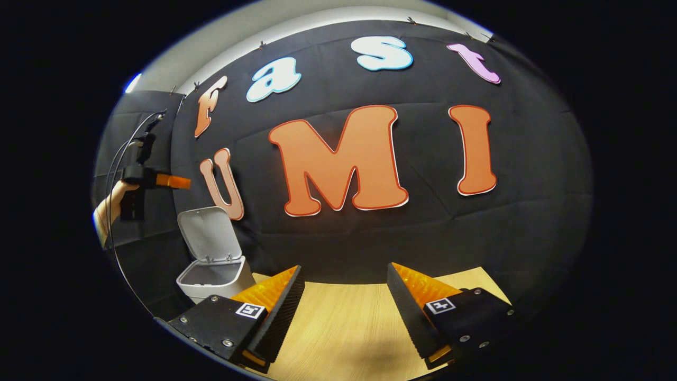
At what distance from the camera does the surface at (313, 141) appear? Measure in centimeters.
roughly 44.0 cm
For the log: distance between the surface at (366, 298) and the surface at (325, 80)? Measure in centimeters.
roughly 87.8 cm
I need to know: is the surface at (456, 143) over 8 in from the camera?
yes
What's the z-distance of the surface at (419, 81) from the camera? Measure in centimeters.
roughly 34.4 cm
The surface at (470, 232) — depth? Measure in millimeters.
roughly 432 mm
